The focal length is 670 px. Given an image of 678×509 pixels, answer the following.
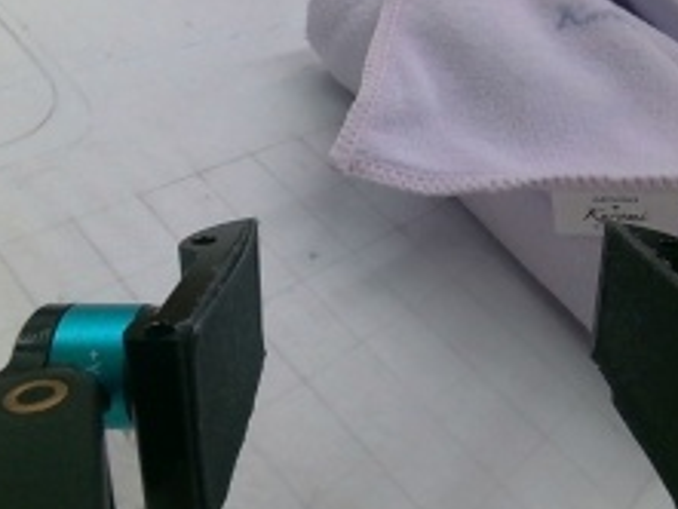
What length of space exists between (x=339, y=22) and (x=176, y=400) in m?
0.176

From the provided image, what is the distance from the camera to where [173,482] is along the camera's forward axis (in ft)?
0.243

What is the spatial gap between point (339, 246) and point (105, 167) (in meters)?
0.070

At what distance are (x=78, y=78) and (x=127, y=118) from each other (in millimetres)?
24

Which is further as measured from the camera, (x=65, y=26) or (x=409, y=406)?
(x=65, y=26)

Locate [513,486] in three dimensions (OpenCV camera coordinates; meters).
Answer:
(0.041, 0.054, 0.154)

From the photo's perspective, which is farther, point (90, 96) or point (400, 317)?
point (90, 96)

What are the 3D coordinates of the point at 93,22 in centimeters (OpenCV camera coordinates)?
(-8.7, -8.3, 23.9)

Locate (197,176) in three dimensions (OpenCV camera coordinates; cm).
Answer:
(-4.1, -2.3, 19.8)

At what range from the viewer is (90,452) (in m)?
0.061

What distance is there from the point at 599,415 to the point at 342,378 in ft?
0.229

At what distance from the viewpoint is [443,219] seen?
0.695 ft

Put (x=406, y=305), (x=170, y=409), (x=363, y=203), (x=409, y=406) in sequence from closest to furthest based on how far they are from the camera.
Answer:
1. (x=170, y=409)
2. (x=409, y=406)
3. (x=406, y=305)
4. (x=363, y=203)

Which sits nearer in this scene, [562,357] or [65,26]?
[562,357]

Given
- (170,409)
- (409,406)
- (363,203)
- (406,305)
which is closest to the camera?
(170,409)

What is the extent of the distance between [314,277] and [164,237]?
41mm

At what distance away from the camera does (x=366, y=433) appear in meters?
0.154

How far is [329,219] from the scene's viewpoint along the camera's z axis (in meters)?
0.199

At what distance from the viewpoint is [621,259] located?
0.096 m

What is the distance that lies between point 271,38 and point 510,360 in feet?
0.518

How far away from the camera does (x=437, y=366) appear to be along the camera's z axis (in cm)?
17.2

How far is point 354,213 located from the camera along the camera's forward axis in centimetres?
20.4

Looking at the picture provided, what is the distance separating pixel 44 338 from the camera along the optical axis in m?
0.080
